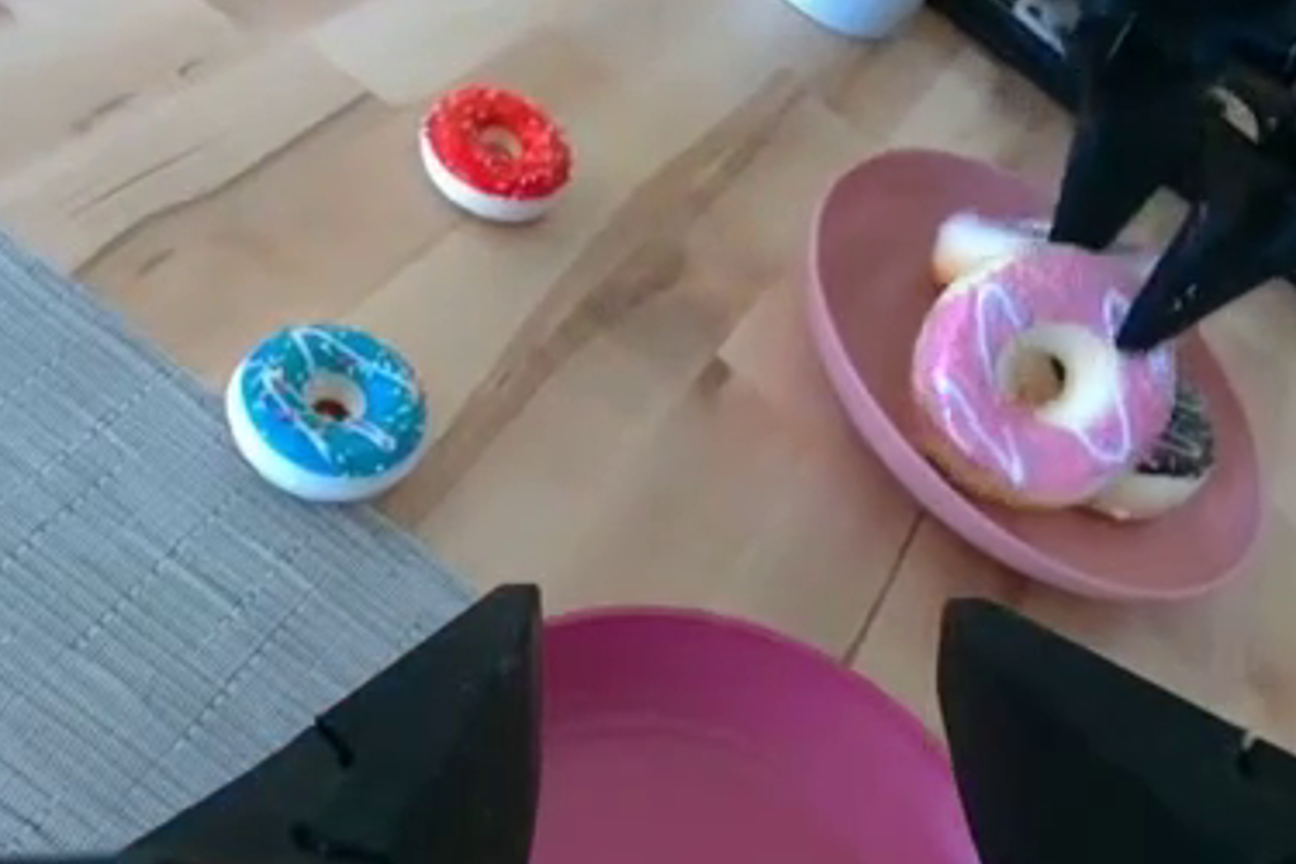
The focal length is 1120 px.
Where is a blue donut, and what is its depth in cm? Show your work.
Pixel: (326, 395)
Edges: (229, 412), (423, 412)
Apparent span = 423 - 229 = 194 px
Physical span ≈ 4.7 cm
Distance from the camera = focal length · physical span / apparent span = 1120 · 4.7 / 194 = 27.1 cm
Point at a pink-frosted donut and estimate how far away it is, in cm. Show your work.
Pixel: (1028, 316)
Edges: (984, 271), (1095, 493)
Apparent span = √((1095 - 984)² + (493 - 271)²) = 248 px
Physical span ≈ 8.0 cm
Distance from the camera = focal length · physical span / apparent span = 1120 · 8.0 / 248 = 36.1 cm
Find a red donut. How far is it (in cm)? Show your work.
Pixel: (495, 146)
Edges: (423, 153), (568, 153)
Apparent span = 568 - 423 = 145 px
Physical span ≈ 4.9 cm
Distance from the camera = focal length · physical span / apparent span = 1120 · 4.9 / 145 = 37.8 cm
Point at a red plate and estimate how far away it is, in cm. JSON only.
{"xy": [1166, 558], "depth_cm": 38.4}
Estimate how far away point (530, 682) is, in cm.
9.3
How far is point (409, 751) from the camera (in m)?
0.071
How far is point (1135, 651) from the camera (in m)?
0.382
